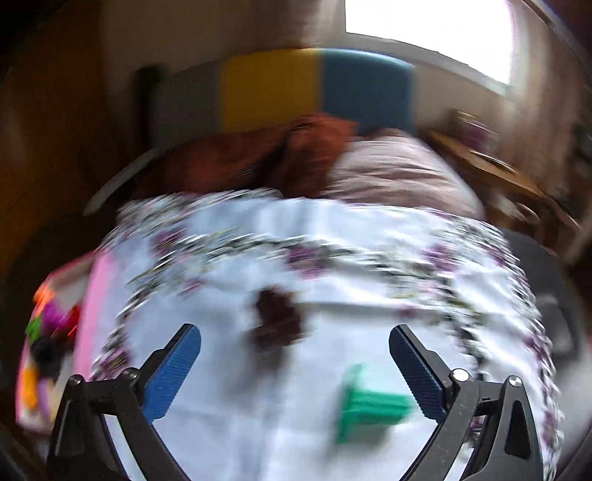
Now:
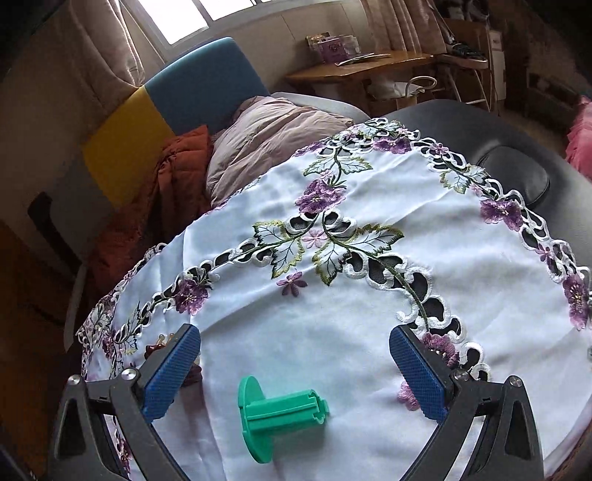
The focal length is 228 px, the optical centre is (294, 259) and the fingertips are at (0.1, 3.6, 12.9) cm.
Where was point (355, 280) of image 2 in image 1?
[447, 335]
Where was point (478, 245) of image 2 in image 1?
[517, 358]
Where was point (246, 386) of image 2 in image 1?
[357, 371]
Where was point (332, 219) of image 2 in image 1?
[444, 282]
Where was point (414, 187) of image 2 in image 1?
[499, 297]
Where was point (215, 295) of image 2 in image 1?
[333, 278]
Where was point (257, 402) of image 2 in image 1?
[365, 390]
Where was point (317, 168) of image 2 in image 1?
[445, 236]
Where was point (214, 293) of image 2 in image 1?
[332, 276]
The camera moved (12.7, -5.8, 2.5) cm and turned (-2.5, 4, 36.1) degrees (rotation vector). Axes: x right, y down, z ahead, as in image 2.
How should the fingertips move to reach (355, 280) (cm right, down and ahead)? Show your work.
Match in image 1: (447, 335)
Lens distortion: too large to triangulate
Depth by eye ~ 20.5 cm
Right of the camera ~ 5.7 cm
Down from the camera ~ 2.0 cm
From the fingertips = (right, down, depth) - fingertips = (5.7, 2.0, 20.5) - (0.1, 3.6, 12.9) = (5.6, -1.6, 7.6) cm
Would the fingertips close on that exact spot? no
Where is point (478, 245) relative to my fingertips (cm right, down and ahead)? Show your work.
Match in image 1: (517, 358)
Lens distortion: too large to triangulate
Depth by eye ~ 16.6 cm
Right of the camera ~ 17.7 cm
Down from the camera ~ -1.3 cm
From the fingertips = (right, down, depth) - fingertips = (17.7, -1.3, 16.6) - (0.1, 3.6, 12.9) = (17.6, -4.9, 3.7) cm
Would the fingertips close on that exact spot? no
